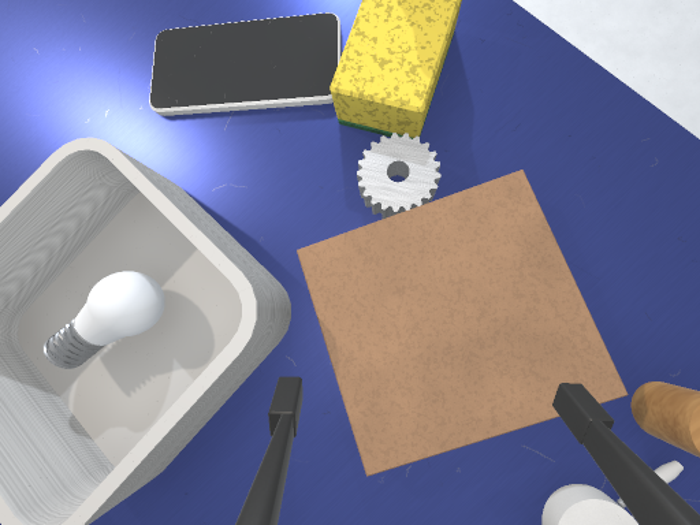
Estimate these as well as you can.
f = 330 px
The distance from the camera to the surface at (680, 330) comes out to 197 mm.
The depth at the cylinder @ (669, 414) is 168 mm.
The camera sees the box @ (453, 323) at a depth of 186 mm.
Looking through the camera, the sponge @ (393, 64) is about 202 mm away.
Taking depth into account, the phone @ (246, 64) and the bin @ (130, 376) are 244 mm apart.
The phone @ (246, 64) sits 250 mm from the camera.
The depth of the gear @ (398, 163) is 214 mm.
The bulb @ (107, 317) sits 194 mm from the camera.
